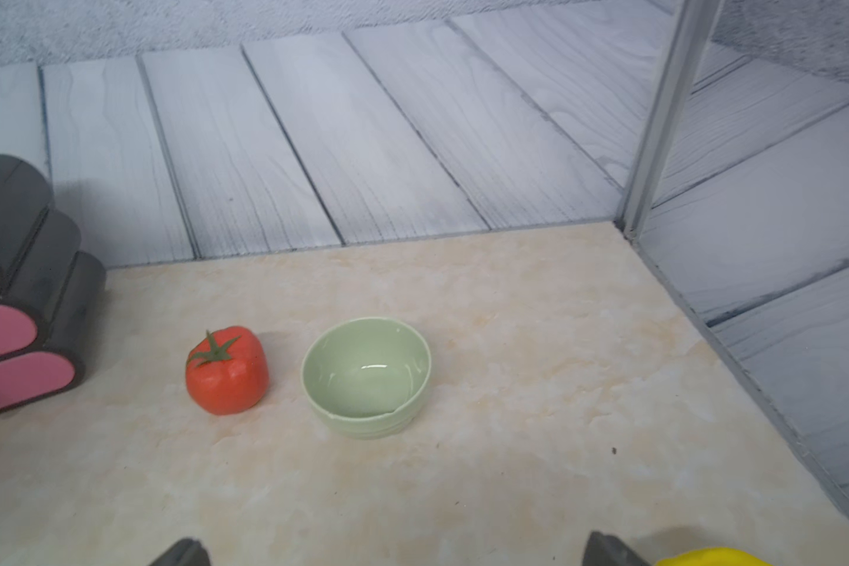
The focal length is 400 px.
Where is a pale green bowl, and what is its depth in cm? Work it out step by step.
Pixel: (365, 370)
Endpoints: (366, 318), (366, 438)
Apparent span = 438 - 318 = 120 px
Actual span ~ 10.8 cm
Depth = focal length * actual span / apparent span = 400 * 10.8 / 120 = 36.0 cm
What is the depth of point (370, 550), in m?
0.289
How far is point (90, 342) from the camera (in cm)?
46.7
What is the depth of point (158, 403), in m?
0.397
